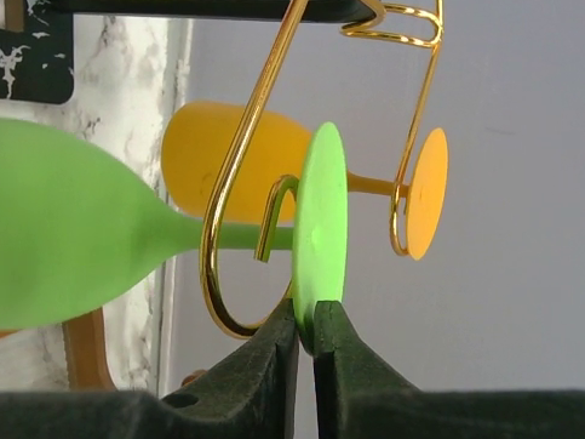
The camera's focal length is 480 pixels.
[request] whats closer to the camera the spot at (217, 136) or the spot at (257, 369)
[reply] the spot at (257, 369)
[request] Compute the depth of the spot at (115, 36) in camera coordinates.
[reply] approx. 17.2 inches
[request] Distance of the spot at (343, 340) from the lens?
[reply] approx. 4.1 inches
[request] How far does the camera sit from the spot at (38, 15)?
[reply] approx. 13.9 inches
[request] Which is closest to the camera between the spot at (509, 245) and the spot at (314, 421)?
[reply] the spot at (509, 245)
